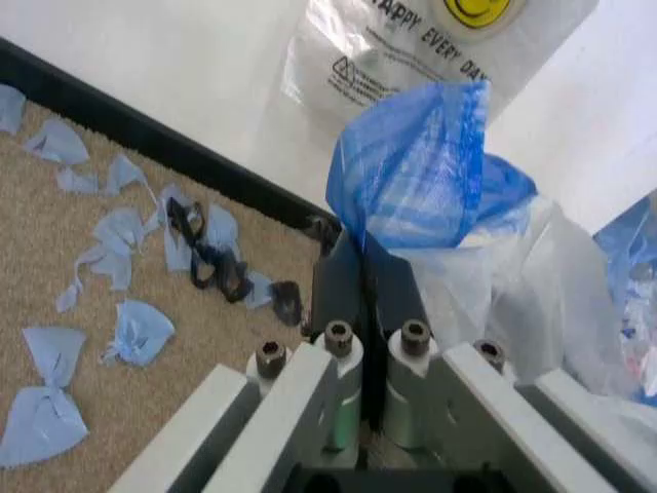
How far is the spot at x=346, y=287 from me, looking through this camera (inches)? 4.2 inches
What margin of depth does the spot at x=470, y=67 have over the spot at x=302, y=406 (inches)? 13.8 inches
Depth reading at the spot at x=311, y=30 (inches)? 14.1 inches
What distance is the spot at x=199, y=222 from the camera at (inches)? 18.5 inches
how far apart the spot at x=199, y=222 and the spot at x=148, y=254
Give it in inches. 3.1 inches
